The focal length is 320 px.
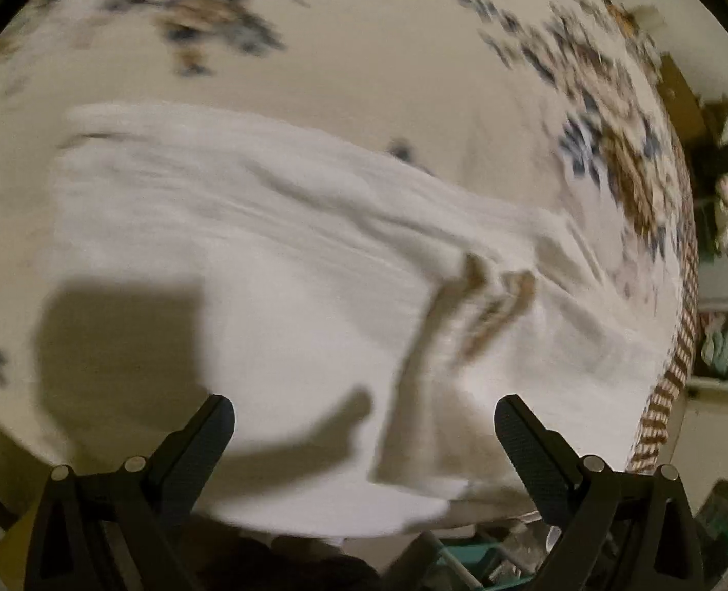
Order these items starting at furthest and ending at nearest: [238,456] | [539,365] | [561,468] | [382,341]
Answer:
1. [539,365]
2. [382,341]
3. [238,456]
4. [561,468]

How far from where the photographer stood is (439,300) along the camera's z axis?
6.72 inches

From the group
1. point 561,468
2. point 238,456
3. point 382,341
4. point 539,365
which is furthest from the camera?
point 539,365

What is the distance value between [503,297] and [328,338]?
0.108 m

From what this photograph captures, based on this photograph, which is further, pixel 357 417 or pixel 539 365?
pixel 539 365

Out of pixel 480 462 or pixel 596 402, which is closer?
pixel 480 462

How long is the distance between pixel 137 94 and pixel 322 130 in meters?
0.108

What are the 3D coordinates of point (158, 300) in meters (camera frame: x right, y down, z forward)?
(-0.094, 0.002, 0.122)

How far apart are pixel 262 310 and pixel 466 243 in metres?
0.117

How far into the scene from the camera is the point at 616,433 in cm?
24.1

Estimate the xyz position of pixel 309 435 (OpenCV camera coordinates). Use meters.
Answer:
(-0.028, 0.070, 0.145)

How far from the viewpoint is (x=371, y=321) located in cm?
15.9

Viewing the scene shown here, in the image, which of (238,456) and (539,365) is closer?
(238,456)

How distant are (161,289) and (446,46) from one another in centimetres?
22.7

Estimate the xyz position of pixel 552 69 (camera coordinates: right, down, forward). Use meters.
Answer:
(0.174, -0.211, 0.196)

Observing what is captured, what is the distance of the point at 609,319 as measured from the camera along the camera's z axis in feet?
0.713

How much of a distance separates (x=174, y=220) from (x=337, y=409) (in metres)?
0.122

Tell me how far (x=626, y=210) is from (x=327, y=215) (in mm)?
284

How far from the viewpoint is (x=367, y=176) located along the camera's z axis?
15.2cm

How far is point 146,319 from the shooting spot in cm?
11.9

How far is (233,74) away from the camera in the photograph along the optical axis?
0.408 feet

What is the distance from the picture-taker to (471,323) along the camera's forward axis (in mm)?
177

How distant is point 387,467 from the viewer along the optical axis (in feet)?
0.528
